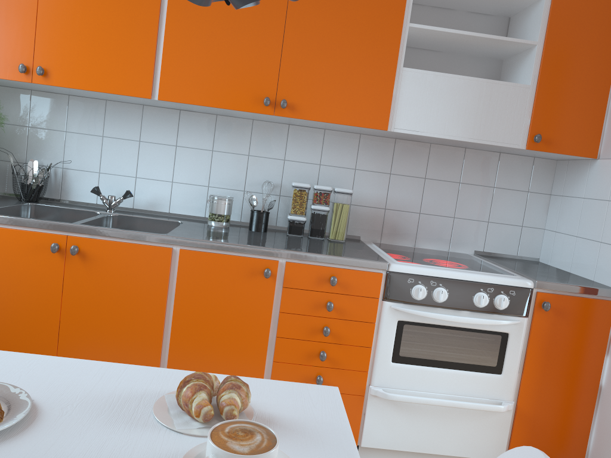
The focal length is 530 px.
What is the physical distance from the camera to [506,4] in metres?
2.53

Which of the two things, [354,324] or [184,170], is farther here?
[184,170]

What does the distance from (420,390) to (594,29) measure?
5.85 ft

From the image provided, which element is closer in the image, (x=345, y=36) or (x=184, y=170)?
(x=345, y=36)

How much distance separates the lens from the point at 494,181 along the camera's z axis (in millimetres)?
2800

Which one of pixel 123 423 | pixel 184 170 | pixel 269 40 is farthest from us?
pixel 184 170

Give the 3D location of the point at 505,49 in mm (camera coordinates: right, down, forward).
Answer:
(1028, -831, 2525)

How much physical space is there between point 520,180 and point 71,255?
2.23 metres

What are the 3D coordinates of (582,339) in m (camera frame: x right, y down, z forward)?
(1.22, 0.49, 2.21)

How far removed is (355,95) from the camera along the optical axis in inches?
93.3

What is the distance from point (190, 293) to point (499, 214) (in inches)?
67.0

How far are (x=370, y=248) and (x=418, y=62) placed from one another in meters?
1.02

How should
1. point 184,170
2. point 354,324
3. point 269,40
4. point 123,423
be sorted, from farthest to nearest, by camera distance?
point 184,170
point 269,40
point 354,324
point 123,423

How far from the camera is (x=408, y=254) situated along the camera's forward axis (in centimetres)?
245

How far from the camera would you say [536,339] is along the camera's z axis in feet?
7.21

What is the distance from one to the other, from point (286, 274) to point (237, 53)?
3.28ft

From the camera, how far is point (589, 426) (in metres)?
2.25

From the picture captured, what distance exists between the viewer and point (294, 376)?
218 cm

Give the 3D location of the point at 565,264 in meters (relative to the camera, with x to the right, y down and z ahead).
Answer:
(1.36, 0.20, 2.61)

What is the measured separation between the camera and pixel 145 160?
8.92 ft

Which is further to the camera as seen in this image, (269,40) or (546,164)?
(546,164)

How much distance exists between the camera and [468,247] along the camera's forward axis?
112 inches

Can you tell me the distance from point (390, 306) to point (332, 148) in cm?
96
